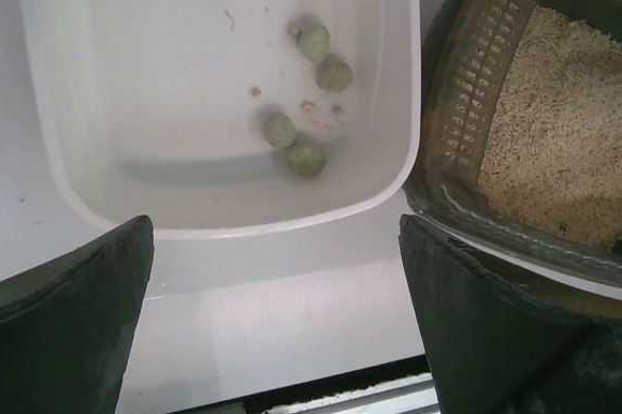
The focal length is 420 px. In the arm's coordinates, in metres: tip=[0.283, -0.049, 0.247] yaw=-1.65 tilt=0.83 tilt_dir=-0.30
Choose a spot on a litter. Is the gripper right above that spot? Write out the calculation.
Litter: at (558, 119)
Going straight down, the gripper lands at: (218, 177)
Offset right in the picture ≈ 0.352 m
Offset up in the picture ≈ 0.052 m
Picture right, in the arm's axes = (cos(yaw), sin(yaw)) = (cos(-1.65), sin(-1.65)) = (-0.079, -0.997)
Picture up, in the arm's axes = (-sin(yaw), cos(yaw)) = (0.997, -0.079)
Move = offset right × picture right + offset up × picture up = 0.352 × (-0.079, -0.997) + 0.052 × (0.997, -0.079) = (0.024, -0.355) m
New position = tip + move = (0.283, -0.049) + (0.024, -0.355) = (0.307, -0.404) m
Distance to move = √(0.024² + (-0.355)²) = 0.356 m
Lined up (within 0.02 m)? 0.356 ≥ 0.02, so no
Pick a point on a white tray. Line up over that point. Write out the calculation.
White tray: at (149, 44)
Going straight down, the gripper lands at: (218, 177)
Offset right in the picture ≈ -0.056 m
Offset up in the picture ≈ 0.116 m
Picture right, in the arm's axes = (cos(yaw), sin(yaw)) = (cos(-1.65), sin(-1.65)) = (-0.079, -0.997)
Picture up, in the arm's axes = (-sin(yaw), cos(yaw)) = (0.997, -0.079)
Move = offset right × picture right + offset up × picture up = -0.056 × (-0.079, -0.997) + 0.116 × (0.997, -0.079) = (0.120, 0.047) m
New position = tip + move = (0.283, -0.049) + (0.120, 0.047) = (0.403, -0.002) m
Distance to move = √(0.120² + 0.047²) = 0.129 m
Lined up before the move (within 0.02 m)? 0.129 ≥ 0.02, so no
